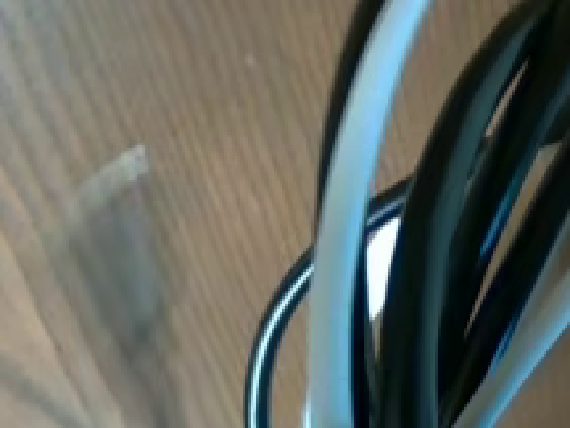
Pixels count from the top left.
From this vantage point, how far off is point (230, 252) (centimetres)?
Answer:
approx. 28cm
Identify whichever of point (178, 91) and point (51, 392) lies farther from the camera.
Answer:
point (51, 392)
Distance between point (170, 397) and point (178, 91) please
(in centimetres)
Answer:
approx. 13cm
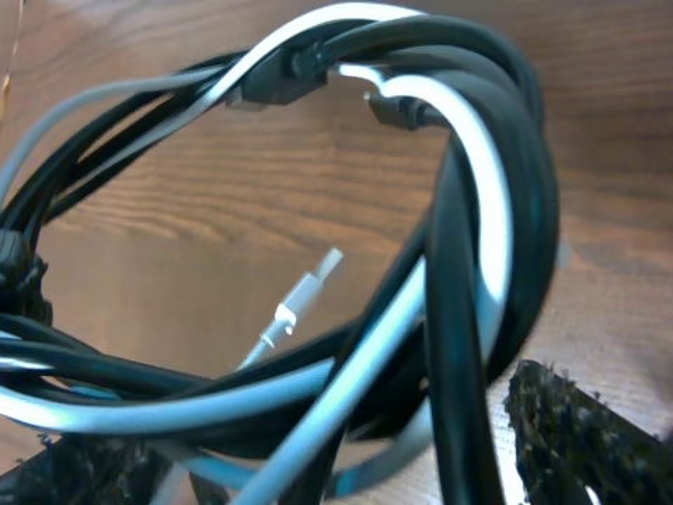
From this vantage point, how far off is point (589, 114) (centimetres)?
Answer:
approx. 22cm
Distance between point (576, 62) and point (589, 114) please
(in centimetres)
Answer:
approx. 3cm
